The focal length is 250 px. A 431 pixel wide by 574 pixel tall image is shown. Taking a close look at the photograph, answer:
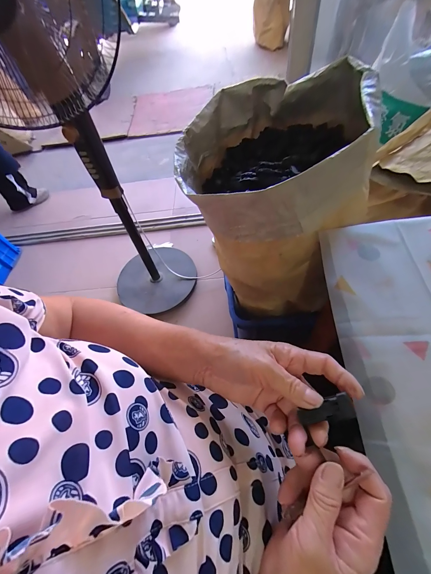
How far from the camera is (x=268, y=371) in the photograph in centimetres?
22.3

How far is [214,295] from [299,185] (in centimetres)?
78.6

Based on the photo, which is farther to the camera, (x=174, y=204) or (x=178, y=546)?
(x=174, y=204)

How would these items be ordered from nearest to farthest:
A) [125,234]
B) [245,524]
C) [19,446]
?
[19,446]
[245,524]
[125,234]

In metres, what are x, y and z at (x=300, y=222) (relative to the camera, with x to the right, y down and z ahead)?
(0.115, -0.088, 0.338)

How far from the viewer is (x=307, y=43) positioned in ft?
2.524

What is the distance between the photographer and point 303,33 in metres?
0.748

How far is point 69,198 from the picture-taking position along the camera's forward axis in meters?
1.469

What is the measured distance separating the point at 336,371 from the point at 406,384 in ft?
0.393

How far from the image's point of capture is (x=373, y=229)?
41.0cm

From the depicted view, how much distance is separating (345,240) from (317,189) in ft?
0.421

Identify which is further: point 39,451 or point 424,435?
point 424,435

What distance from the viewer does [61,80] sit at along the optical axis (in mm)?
518

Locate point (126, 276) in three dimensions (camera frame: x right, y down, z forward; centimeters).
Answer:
(-40.2, -4.7, 111.9)

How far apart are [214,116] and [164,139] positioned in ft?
4.694

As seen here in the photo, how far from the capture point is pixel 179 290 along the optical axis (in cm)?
108.9

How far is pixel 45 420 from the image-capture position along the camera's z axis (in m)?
0.155

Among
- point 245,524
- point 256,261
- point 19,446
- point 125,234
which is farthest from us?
point 125,234

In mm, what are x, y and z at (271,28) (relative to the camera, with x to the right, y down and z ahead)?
(438, -2017, 1935)

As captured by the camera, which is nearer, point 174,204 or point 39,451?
point 39,451

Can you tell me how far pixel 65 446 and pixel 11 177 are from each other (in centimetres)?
174.4

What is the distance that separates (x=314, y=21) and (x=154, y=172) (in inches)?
42.61

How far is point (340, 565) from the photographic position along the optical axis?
0.572ft
